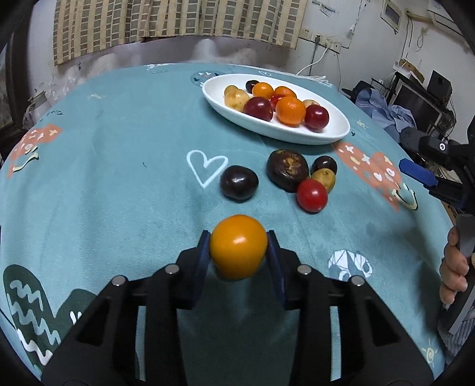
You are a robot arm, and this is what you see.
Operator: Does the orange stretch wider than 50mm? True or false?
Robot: False
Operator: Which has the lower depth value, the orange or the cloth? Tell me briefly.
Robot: The orange is the nearer one.
